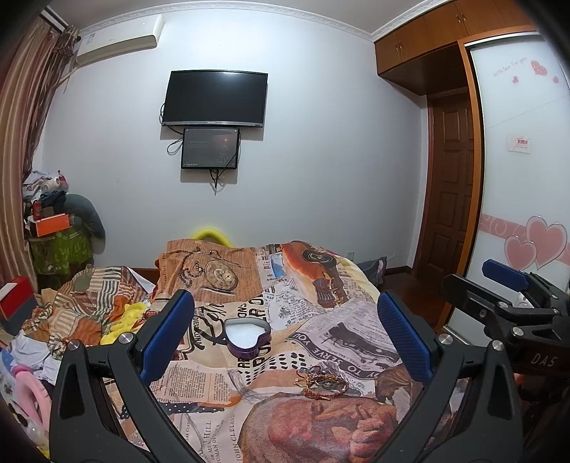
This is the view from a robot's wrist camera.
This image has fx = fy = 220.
(1) Estimate the real-world distance between the newspaper-print blanket at (249, 359) and the spot at (440, 107).
1) 4.79 m
2) 8.97 m
3) 2.56 m
4) 1.37 m
Solution: 3)
(2) Work out how much farther the spot at (420, 241) lies from the camera than the spot at (183, 350) does.
1) 0.95 m
2) 2.93 m
3) 1.67 m
4) 5.13 m
Solution: 3)
(3) what is distance of the spot at (407, 168) to the camera
1) 0.40 m
2) 1.92 m
3) 4.20 m
4) 0.88 m
Solution: 2)
(4) Find the distance between the newspaper-print blanket at (249, 359) and the camera.
1) 0.55 m
2) 0.17 m
3) 0.37 m
4) 0.25 m
Solution: 3)
(5) depth from camera for the spot at (440, 107)
1) 1.57 m
2) 0.73 m
Solution: 1)
(6) I'm checking: the spot at (335, 73) further than 0.9 m from the camera?
1) Yes
2) No
Solution: 1)
(7) Which is further off, the spot at (433, 156) or the spot at (265, 128)?
1) the spot at (433, 156)
2) the spot at (265, 128)
Solution: 1)
(8) How far is the spot at (335, 73) away from the spot at (183, 350)?
1) 0.74 m
2) 3.44 m
3) 2.06 m
4) 1.24 m
Solution: 3)
